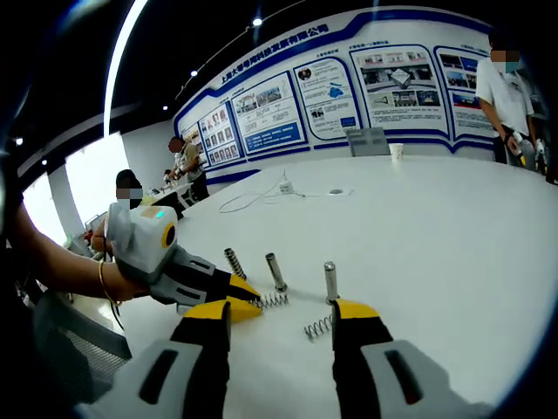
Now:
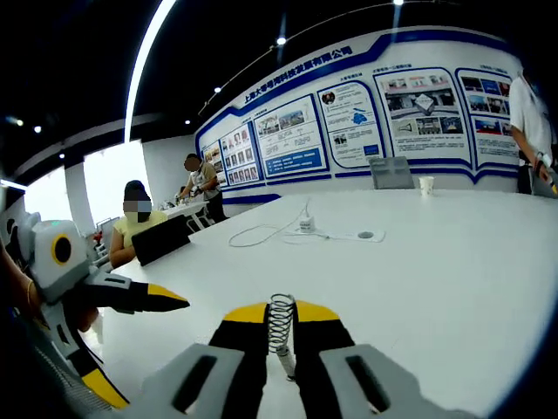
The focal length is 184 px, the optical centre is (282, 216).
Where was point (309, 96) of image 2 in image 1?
[285, 73]
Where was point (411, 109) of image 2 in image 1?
[387, 83]
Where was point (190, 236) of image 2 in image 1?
[183, 212]
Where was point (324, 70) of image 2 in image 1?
[300, 47]
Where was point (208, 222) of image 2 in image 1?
[194, 202]
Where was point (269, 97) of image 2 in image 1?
[246, 76]
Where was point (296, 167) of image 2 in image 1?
[275, 141]
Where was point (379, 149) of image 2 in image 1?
[356, 121]
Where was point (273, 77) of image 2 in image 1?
[249, 56]
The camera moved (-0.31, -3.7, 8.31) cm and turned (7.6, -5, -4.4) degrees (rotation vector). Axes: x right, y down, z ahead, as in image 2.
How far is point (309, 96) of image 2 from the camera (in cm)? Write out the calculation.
Match in image 1: (285, 73)
Lens distortion: too large to triangulate
Estimated depth ≈ 203.5 cm
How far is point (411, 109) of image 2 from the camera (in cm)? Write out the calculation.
Match in image 1: (387, 83)
Lens distortion: too large to triangulate
Estimated depth ≈ 132.4 cm
